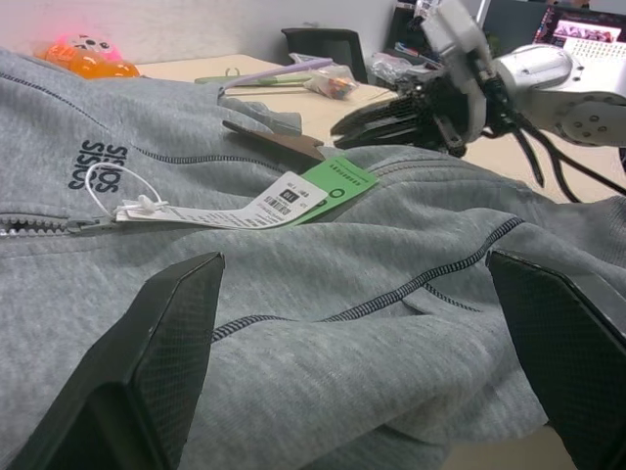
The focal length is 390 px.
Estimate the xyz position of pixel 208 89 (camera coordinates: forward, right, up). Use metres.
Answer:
(0.405, -0.110, 0.155)

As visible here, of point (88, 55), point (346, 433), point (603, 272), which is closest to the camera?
point (346, 433)

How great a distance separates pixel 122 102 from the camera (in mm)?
270

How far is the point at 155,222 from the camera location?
182mm

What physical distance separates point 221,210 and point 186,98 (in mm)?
188

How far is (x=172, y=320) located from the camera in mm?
68

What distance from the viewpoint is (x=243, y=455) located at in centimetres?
9.9

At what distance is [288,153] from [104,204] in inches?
4.98

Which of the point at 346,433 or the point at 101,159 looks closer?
the point at 346,433

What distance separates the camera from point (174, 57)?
714mm

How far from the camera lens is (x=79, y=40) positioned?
1.841 feet

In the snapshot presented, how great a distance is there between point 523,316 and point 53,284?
155 millimetres

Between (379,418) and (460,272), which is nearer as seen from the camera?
(379,418)

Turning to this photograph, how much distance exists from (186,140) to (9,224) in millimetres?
126

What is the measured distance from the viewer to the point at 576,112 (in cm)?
29.0

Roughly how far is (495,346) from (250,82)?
0.577 metres

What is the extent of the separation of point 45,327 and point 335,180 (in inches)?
6.43

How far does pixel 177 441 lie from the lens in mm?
68

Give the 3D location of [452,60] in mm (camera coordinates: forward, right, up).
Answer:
(261, 95, 120)

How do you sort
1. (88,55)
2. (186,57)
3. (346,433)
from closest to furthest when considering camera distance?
(346,433)
(88,55)
(186,57)

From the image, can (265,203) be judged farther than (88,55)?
No

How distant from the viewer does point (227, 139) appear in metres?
0.280

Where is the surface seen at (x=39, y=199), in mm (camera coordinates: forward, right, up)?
(184, -132, 18)
